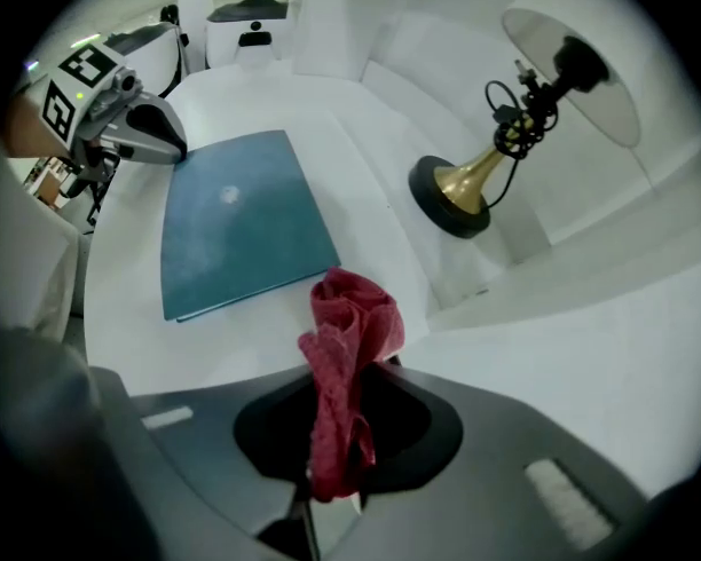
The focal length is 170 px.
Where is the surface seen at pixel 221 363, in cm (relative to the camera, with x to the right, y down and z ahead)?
(-10.1, 6.5, 11.0)

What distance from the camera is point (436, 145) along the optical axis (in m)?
0.28

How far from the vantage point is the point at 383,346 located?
3.88 inches

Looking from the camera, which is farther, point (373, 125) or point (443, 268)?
point (373, 125)

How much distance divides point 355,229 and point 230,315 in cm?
14.2

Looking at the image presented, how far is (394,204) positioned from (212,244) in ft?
0.65

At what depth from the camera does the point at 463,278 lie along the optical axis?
0.588 ft

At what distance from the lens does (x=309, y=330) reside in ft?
0.45

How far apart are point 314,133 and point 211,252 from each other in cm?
23.2

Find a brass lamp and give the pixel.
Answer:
(487, 178)

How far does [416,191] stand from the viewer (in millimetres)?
194

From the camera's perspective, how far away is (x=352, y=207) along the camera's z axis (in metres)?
0.18

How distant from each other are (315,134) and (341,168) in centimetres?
9.0

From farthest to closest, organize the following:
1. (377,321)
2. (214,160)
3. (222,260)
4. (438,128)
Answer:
(438,128)
(214,160)
(222,260)
(377,321)

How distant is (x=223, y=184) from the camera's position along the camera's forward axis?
143 millimetres

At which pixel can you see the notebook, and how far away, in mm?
[242,222], 138 mm

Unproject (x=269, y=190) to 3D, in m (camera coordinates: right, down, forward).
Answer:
(-0.082, -0.091, 0.154)

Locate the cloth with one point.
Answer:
(353,321)

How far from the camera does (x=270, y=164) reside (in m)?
0.16

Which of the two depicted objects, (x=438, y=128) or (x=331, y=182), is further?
(x=438, y=128)
